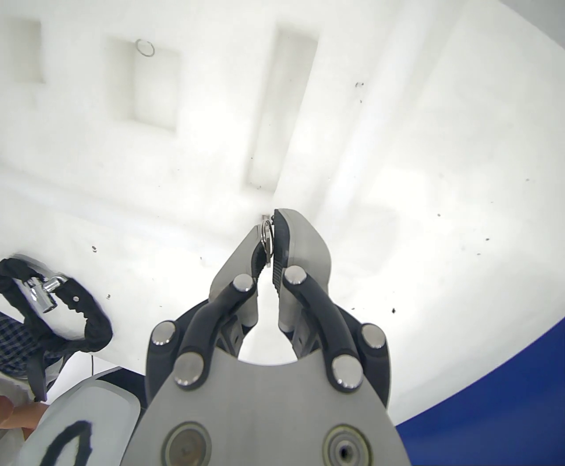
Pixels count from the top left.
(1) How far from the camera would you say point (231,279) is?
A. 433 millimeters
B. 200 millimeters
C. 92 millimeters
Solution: C. 92 millimeters
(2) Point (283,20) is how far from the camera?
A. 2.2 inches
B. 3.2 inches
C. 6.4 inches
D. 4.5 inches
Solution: D. 4.5 inches
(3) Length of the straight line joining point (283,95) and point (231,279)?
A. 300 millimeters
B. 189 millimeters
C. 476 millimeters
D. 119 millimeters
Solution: D. 119 millimeters
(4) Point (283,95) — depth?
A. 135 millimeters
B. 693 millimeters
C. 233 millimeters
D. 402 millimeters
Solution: A. 135 millimeters
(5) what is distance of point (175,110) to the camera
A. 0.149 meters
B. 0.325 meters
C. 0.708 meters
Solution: A. 0.149 meters
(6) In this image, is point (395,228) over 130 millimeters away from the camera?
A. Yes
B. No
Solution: A. Yes
